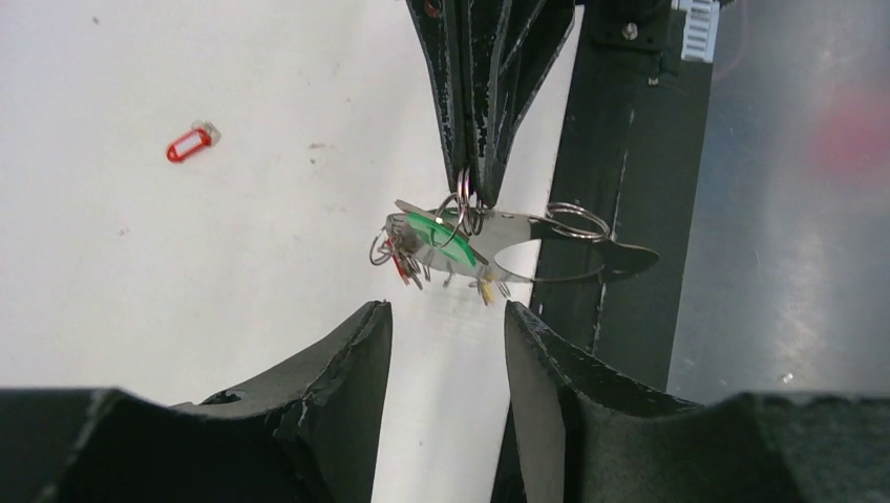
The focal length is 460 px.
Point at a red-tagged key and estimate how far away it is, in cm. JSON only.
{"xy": [202, 136], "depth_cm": 45.8}
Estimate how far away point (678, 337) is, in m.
0.393
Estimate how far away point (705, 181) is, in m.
0.417
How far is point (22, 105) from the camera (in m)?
0.495
